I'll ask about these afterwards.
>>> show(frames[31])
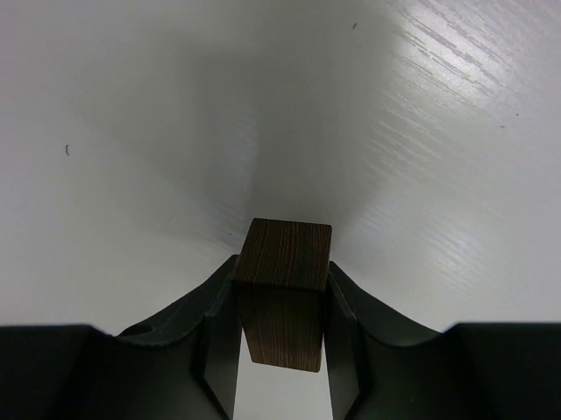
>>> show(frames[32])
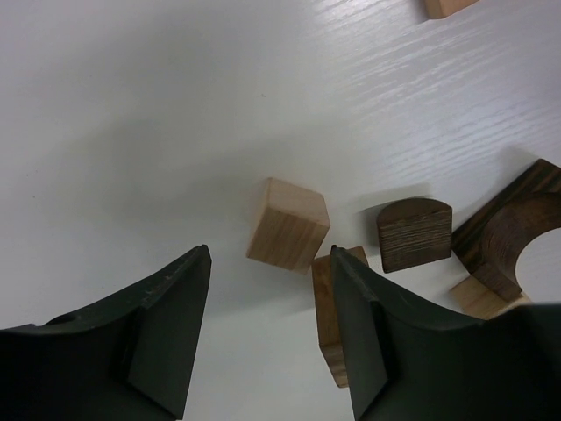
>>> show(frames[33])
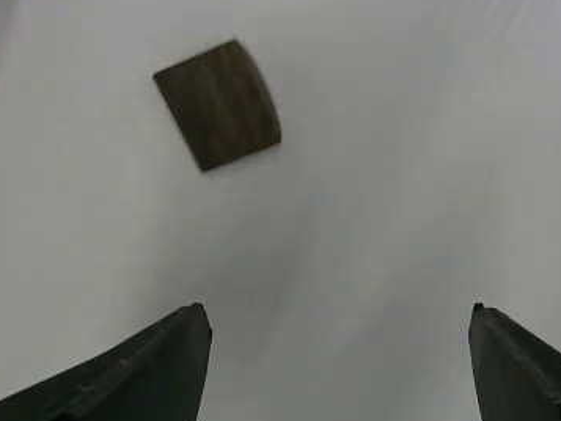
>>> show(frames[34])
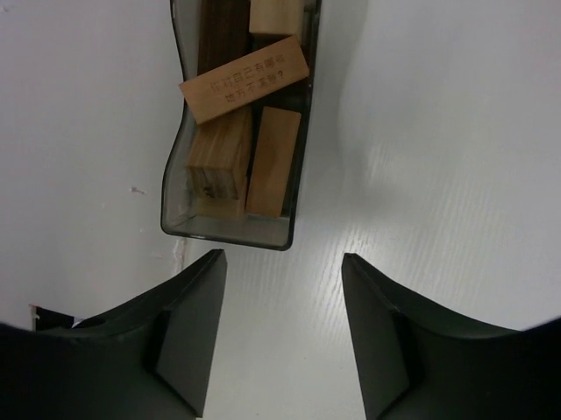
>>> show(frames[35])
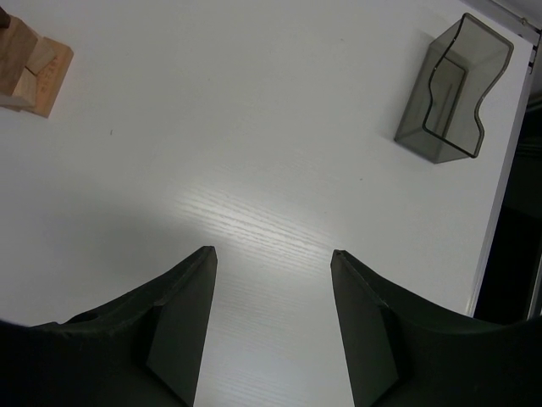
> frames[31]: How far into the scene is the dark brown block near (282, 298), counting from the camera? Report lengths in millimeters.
108
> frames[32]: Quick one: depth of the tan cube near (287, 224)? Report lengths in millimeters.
147
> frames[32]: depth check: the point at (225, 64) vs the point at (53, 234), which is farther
point at (53, 234)
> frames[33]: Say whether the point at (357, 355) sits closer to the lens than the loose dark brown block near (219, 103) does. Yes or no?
no
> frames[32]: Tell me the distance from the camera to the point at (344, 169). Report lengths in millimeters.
165
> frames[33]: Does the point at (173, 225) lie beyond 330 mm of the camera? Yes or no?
no
